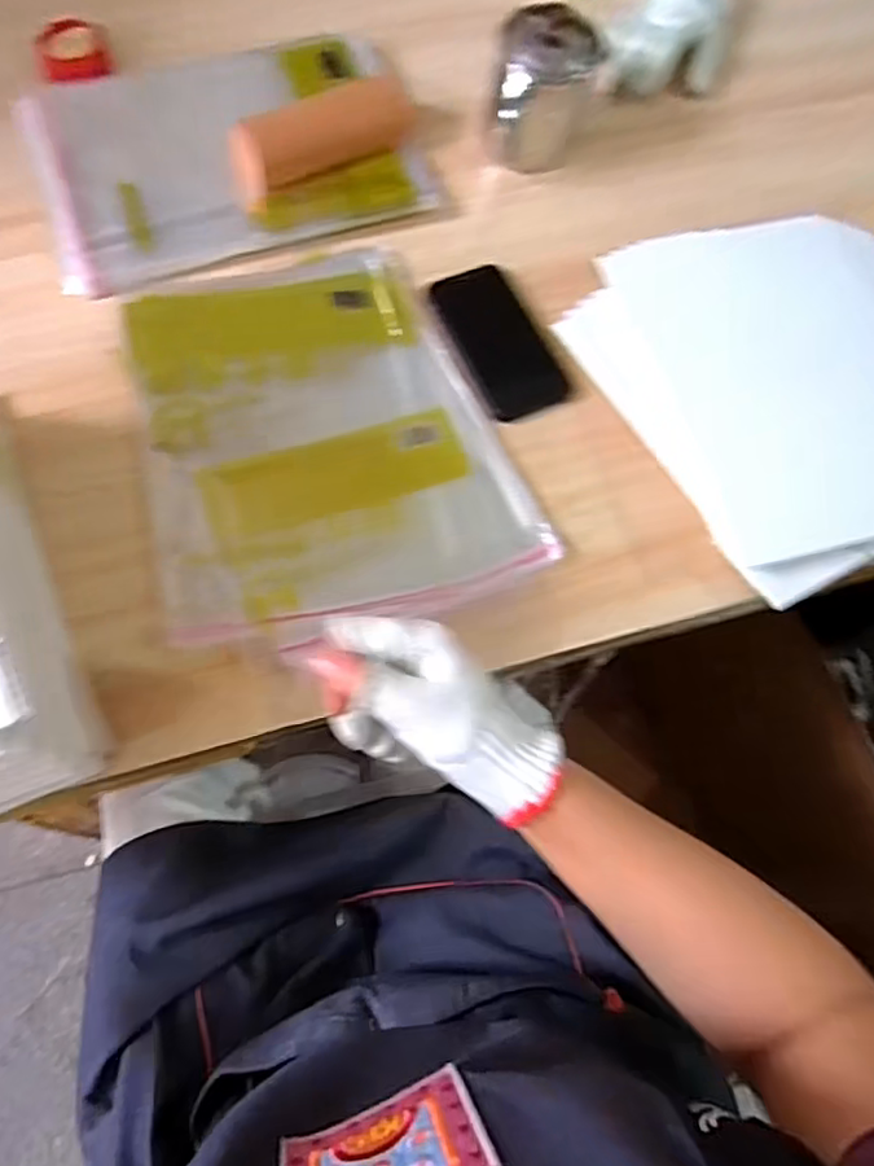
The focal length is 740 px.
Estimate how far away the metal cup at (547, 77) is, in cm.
65.3
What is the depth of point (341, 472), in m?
0.596
